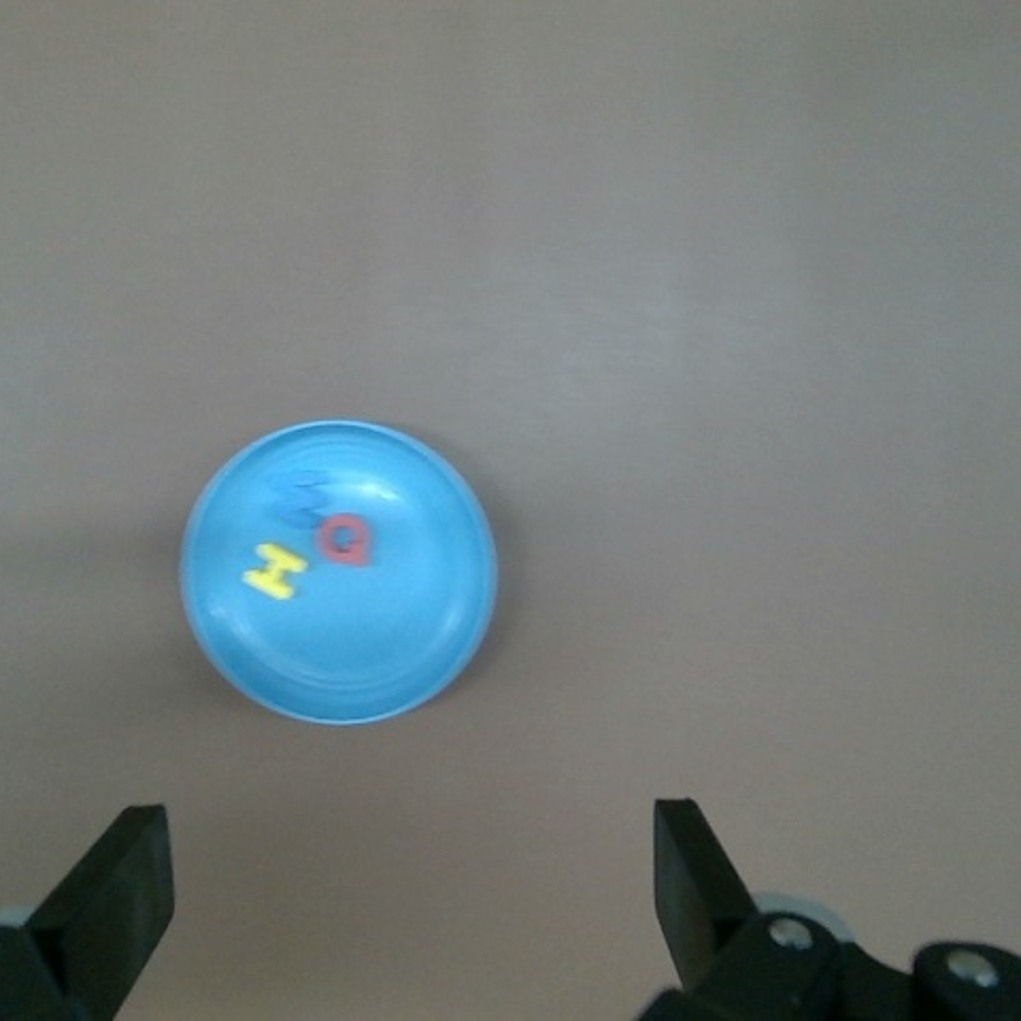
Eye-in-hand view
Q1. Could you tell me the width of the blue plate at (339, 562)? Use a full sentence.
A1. The blue plate at (339, 562) is roughly 20.0 centimetres across.

